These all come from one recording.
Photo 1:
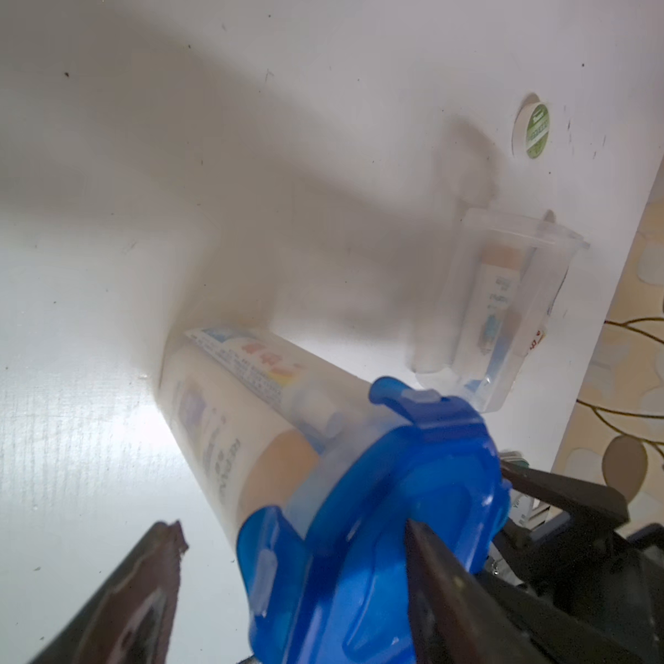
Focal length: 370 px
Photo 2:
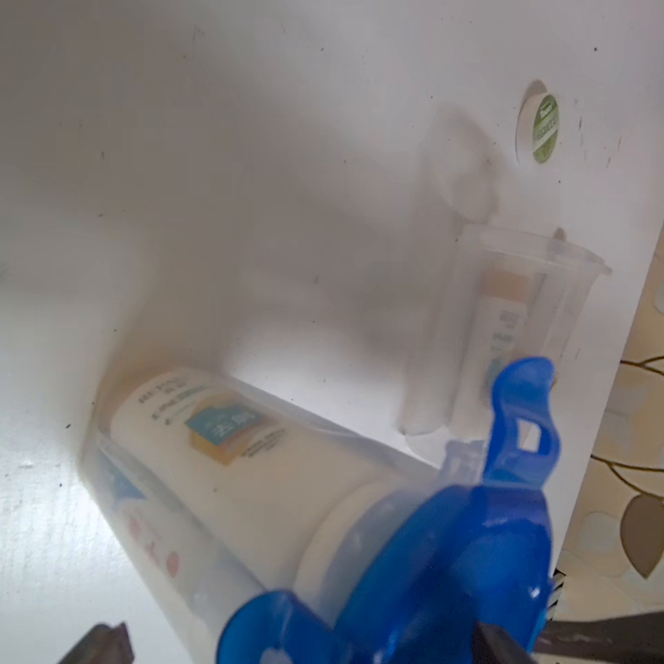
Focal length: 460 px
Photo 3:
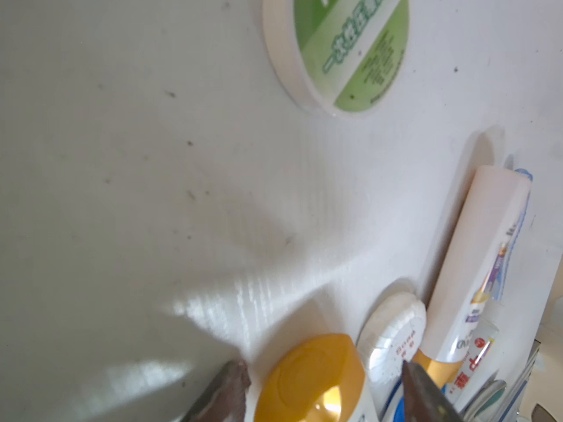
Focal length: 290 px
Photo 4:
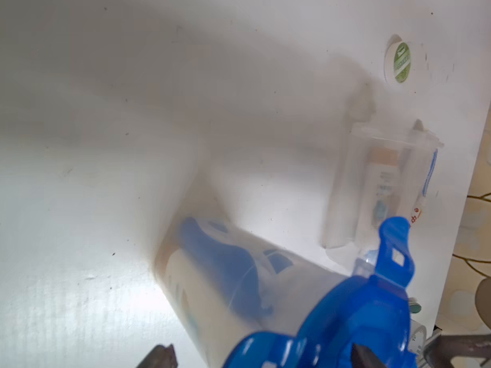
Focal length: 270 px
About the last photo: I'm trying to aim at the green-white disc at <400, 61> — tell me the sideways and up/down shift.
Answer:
0.168 m to the right and 0.088 m up, then it's aligned.
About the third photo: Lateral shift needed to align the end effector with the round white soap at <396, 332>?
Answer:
Estimate: 0.035 m to the right.
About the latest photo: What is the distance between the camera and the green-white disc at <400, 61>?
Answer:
The green-white disc at <400, 61> sits about 0.320 m away.
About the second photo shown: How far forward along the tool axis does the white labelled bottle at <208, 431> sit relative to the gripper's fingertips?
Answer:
0.060 m forward.
